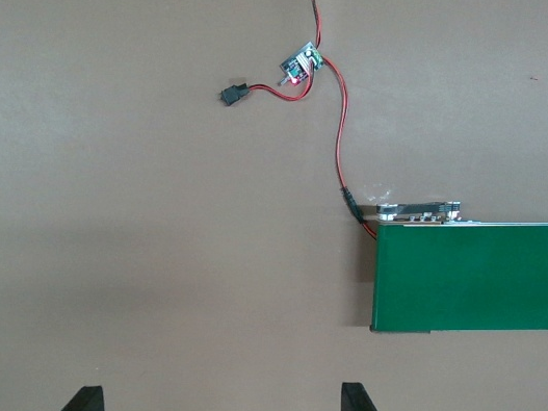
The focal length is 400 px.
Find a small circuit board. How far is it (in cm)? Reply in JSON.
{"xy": [296, 68], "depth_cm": 54.5}
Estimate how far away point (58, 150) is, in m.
0.575
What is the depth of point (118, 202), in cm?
59.1
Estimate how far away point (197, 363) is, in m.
0.643
